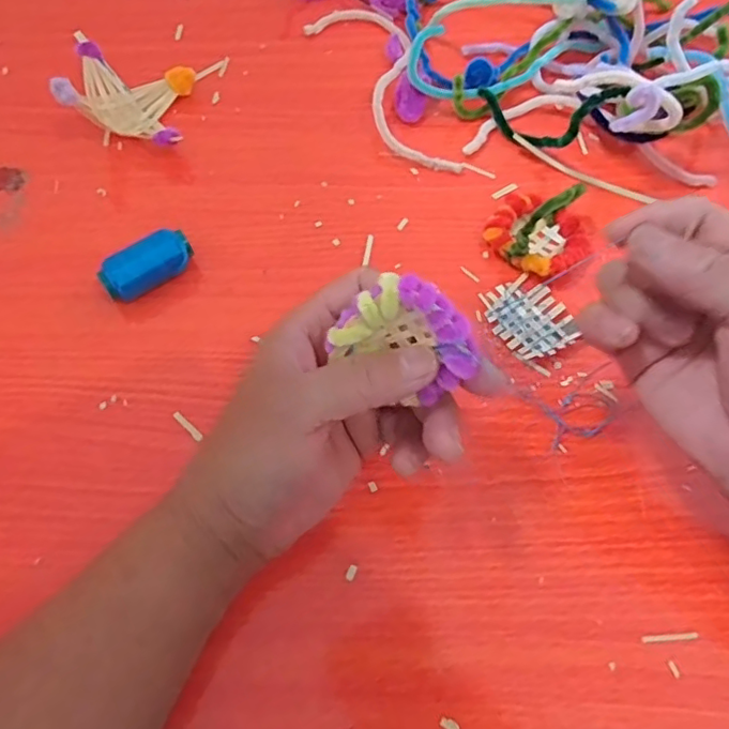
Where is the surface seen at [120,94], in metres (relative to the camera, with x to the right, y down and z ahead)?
(-0.178, -0.198, 0.417)

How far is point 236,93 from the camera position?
1.418 feet

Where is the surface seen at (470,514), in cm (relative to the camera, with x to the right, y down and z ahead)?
(5.2, 7.2, 30.9)

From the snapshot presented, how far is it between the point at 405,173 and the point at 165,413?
0.22 meters

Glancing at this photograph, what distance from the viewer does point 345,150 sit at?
1.361ft

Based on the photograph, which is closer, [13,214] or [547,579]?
[547,579]

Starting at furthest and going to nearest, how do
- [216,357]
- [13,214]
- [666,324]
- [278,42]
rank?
[278,42] > [13,214] > [216,357] > [666,324]

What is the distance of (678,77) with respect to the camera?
0.35 m

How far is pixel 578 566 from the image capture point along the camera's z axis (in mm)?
302

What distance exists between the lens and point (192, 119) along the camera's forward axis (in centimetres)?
42.0

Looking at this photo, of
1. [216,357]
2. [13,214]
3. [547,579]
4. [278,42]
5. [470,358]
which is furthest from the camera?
[278,42]

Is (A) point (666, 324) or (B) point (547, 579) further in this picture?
(B) point (547, 579)

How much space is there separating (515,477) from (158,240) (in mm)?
237

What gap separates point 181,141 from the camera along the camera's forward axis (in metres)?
0.41

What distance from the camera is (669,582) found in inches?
11.89

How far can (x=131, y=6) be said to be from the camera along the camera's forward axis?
1.568 ft

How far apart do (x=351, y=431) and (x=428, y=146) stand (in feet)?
0.78

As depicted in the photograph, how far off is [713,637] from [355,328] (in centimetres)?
22.2

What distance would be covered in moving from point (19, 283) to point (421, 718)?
12.66 inches

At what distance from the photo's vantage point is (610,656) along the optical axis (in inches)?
11.31

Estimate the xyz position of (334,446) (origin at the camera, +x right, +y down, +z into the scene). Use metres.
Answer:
(-0.014, 0.035, 0.271)

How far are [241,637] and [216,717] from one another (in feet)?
0.10

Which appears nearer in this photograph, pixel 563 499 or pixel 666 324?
pixel 666 324
